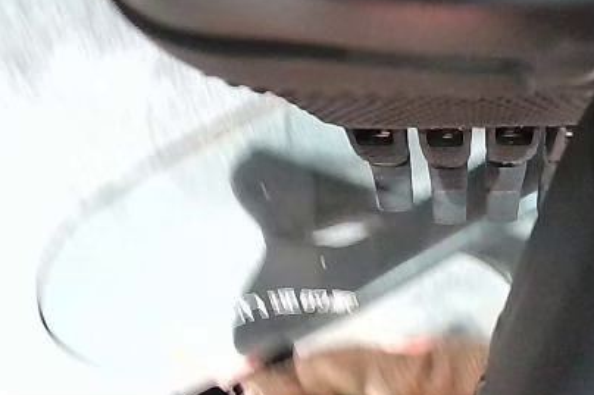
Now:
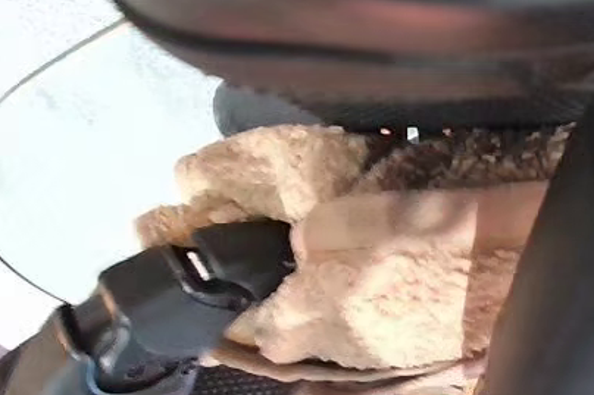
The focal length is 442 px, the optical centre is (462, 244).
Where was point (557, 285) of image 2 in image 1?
on the gripper
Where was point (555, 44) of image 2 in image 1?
on the gripper
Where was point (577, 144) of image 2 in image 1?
on the gripper
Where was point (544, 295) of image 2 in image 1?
on the gripper
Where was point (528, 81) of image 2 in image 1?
on the gripper
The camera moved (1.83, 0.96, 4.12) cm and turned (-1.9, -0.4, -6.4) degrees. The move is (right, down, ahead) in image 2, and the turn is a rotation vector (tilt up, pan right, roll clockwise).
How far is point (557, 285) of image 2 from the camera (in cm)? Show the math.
In image 1: it moves with the camera, so can't triangulate
Depth ≈ 6.7 cm
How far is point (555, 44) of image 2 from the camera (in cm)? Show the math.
In image 1: it moves with the camera, so can't triangulate
Depth ≈ 5.4 cm
